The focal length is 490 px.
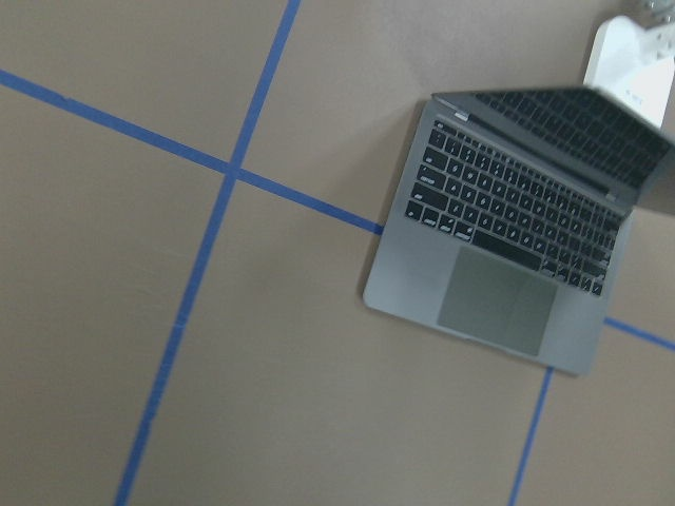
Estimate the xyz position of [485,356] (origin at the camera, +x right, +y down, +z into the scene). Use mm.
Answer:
(157, 108, 517)

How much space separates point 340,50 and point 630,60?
351 mm

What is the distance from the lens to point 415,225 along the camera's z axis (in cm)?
47.4

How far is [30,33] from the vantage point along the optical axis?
357 mm

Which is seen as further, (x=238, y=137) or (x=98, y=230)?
(x=238, y=137)

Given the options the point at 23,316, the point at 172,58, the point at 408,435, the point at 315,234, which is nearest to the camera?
the point at 23,316

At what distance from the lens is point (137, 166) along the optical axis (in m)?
0.387

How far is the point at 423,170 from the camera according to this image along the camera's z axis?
1.555 ft

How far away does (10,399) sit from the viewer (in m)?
0.362

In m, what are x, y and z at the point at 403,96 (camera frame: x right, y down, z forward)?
(0.063, -0.152, 0.470)

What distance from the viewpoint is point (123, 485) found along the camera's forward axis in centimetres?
39.3

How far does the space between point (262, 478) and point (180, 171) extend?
276 millimetres

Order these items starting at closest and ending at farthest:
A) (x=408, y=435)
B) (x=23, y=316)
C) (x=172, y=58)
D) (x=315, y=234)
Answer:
(x=23, y=316) < (x=172, y=58) < (x=315, y=234) < (x=408, y=435)

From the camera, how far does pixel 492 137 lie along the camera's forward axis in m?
0.503

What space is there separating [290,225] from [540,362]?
321mm

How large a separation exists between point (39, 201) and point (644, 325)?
0.660m

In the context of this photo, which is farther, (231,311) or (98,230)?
(231,311)

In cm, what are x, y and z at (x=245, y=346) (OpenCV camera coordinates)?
(-8.0, 7.9, 42.4)

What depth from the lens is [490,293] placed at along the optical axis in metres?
0.510

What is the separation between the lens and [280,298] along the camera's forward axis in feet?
1.423

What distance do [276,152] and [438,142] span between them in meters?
0.161

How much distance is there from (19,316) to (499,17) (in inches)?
20.43

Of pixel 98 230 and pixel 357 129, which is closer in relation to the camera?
pixel 98 230
